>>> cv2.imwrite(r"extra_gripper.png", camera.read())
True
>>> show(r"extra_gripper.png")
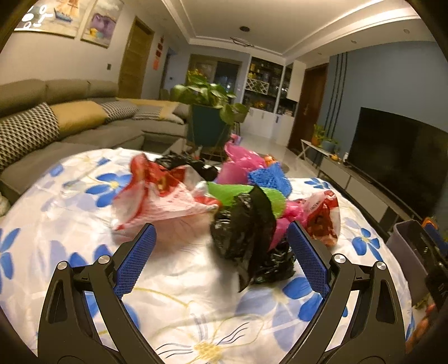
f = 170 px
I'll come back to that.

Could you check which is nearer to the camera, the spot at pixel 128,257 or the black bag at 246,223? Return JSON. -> {"answer": "spot at pixel 128,257"}
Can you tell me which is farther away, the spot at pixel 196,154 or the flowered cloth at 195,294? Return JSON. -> {"answer": "spot at pixel 196,154"}
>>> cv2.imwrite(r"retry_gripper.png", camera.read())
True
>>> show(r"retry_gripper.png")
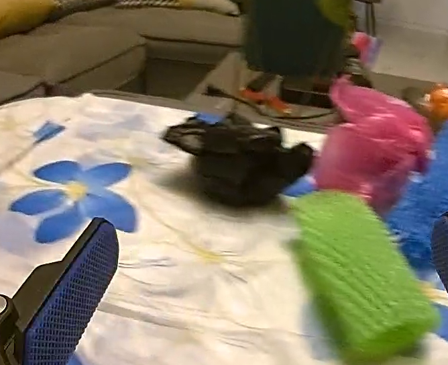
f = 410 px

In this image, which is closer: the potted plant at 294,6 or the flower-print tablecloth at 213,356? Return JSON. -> {"answer": "flower-print tablecloth"}
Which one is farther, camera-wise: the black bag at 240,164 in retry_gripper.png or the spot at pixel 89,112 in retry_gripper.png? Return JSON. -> {"answer": "spot at pixel 89,112 in retry_gripper.png"}
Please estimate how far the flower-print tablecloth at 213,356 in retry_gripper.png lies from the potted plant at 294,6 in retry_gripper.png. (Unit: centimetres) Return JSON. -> {"answer_cm": 51.7}
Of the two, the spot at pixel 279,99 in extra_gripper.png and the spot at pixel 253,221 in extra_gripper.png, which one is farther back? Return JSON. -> {"answer": "spot at pixel 279,99 in extra_gripper.png"}
